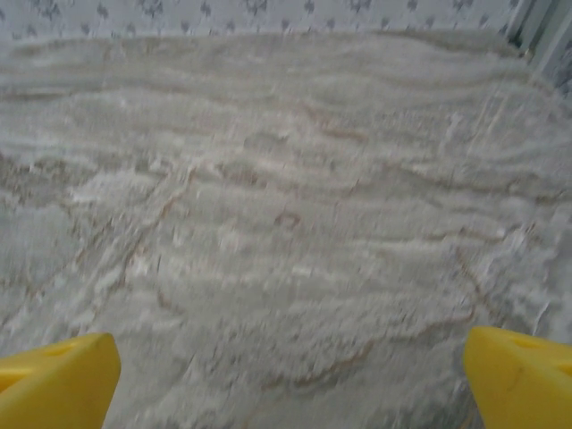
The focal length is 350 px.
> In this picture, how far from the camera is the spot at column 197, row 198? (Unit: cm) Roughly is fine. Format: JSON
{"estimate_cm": 22}
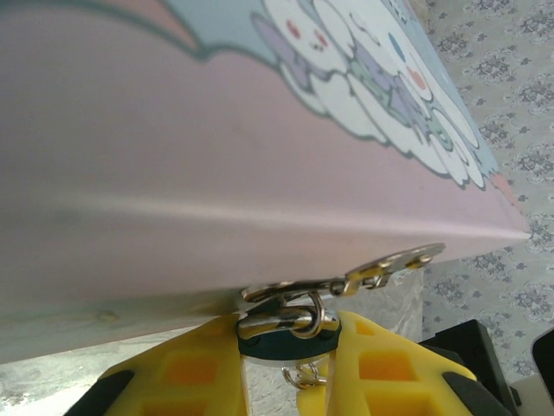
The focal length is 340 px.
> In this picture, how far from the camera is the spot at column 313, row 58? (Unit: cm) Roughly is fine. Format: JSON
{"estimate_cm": 6}
